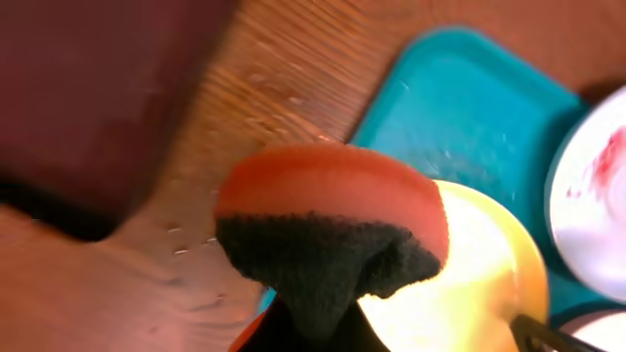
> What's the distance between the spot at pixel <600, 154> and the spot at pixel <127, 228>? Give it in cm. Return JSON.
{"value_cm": 38.4}
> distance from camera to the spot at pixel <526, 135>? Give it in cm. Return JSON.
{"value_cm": 26.4}
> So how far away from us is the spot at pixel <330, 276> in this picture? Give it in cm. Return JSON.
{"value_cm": 6.9}
